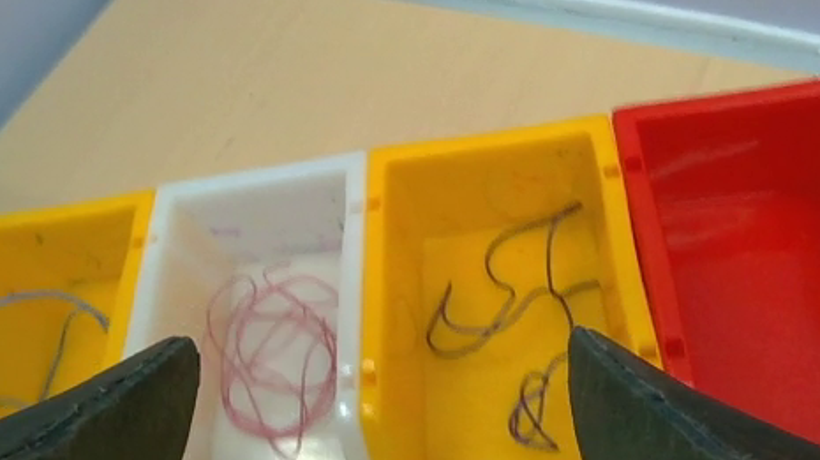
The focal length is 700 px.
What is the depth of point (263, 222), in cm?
39.5
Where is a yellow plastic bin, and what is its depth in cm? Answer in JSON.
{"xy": [498, 231], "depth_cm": 39.8}
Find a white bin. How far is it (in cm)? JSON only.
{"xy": [223, 231], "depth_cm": 40.1}
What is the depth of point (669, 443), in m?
0.092
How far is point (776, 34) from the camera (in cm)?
42.9
